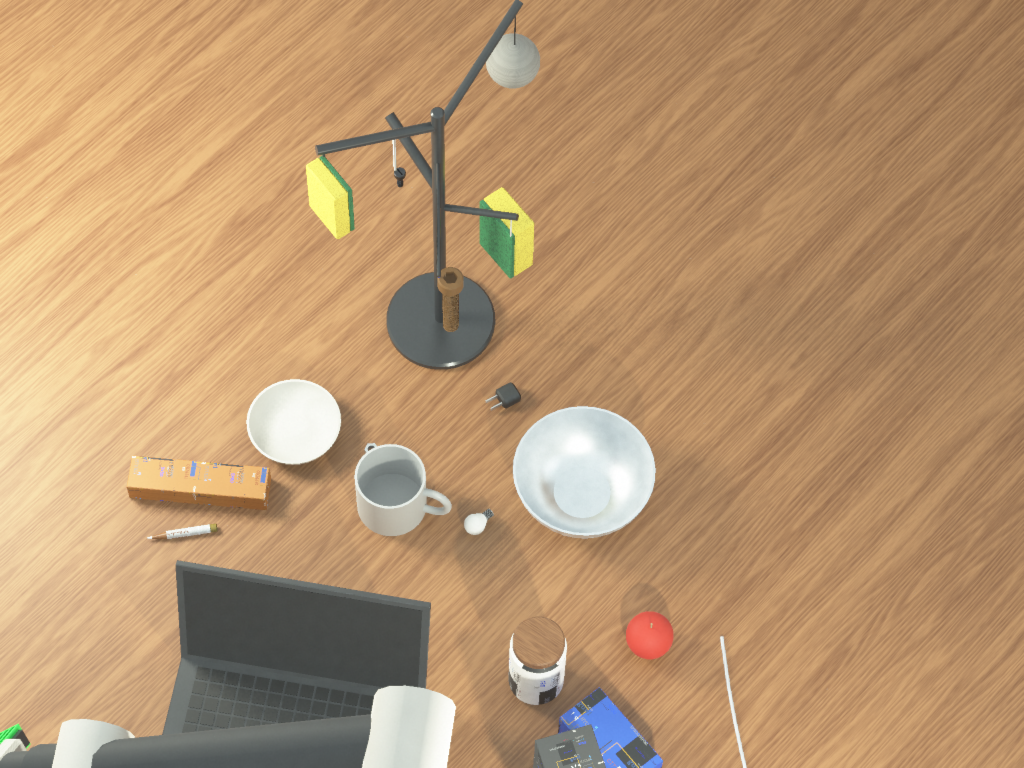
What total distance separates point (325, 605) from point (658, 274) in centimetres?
72.0

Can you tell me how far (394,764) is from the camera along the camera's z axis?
2.456 meters

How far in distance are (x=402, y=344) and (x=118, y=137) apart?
1.710 feet

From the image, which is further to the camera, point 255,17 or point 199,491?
point 255,17

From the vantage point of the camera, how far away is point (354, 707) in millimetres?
3230

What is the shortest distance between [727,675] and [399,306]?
67.1 centimetres

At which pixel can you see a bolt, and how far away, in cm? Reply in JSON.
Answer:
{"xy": [450, 296], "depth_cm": 308.7}

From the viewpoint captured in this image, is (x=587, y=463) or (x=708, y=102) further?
(x=708, y=102)

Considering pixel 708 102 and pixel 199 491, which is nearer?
pixel 199 491

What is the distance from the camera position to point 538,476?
337.5 cm

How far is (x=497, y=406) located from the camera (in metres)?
3.426

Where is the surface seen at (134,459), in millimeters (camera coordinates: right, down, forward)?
(-488, 98, 3355)

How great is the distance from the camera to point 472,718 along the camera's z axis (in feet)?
10.624

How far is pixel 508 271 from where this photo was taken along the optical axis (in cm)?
331.6

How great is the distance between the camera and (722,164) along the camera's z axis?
3.616m

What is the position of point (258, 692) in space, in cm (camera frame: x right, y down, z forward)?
(-31.6, 38.4, 323.5)

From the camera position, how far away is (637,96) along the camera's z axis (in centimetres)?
366.5

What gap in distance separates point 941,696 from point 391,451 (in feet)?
2.497
